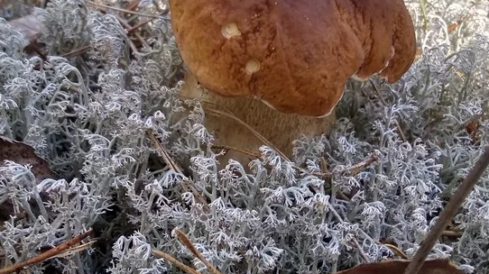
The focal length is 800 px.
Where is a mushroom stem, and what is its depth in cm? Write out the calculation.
Position in the image: (251, 123)
Edge pixels: (180, 95), (321, 134)
Size in pixels = sqrt((321 - 180)**2 + (134 - 95)**2) = 146 px
Physical size ~ 4.2 cm
Depth = focal length * physical size / size in pixels = 800 * 4.2 / 146 = 23.0 cm
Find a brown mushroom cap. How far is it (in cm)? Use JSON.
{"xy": [288, 16], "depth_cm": 20.0}
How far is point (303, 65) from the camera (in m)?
0.20
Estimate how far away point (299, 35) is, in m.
0.20
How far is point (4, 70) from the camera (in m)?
0.23
